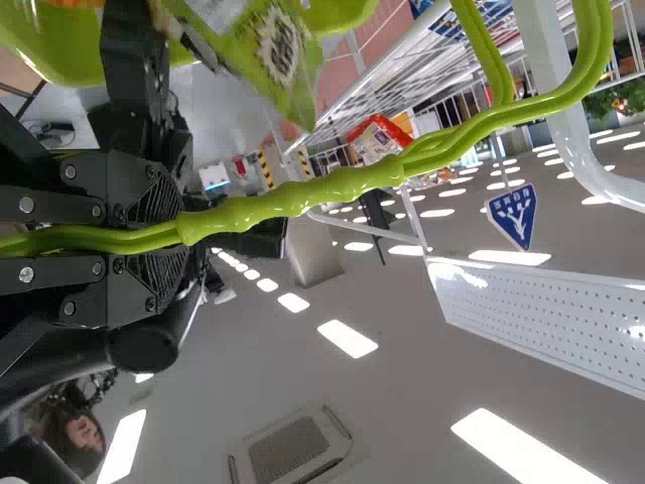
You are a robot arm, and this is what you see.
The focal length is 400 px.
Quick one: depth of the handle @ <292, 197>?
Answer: 15 cm
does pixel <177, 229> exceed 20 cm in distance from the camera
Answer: no
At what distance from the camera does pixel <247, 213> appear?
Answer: 15 cm
